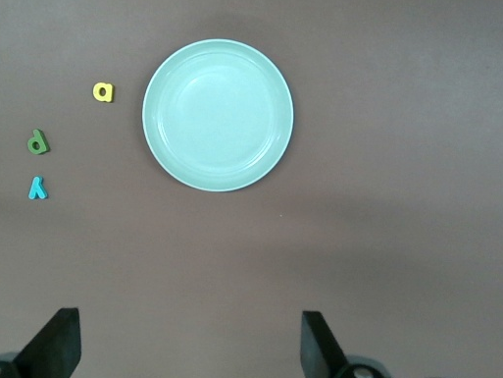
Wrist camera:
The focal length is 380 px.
what depth is the blue plate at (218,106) at
Close to 513 millimetres.

Move the jaws to point at the blue plate: how far each way?
Move the gripper 13 millimetres right and 119 millimetres up.

